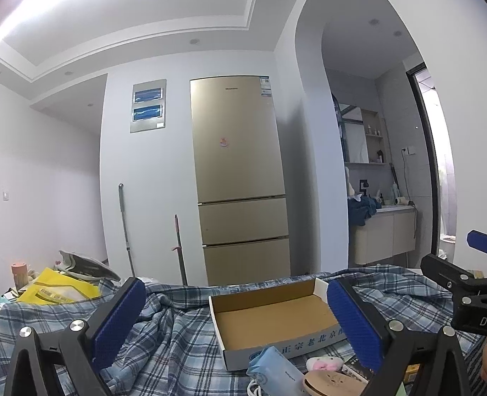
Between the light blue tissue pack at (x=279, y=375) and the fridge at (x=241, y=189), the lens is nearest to the light blue tissue pack.
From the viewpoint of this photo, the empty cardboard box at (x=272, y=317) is 1.2 feet away.
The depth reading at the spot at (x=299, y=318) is 1.1 feet.
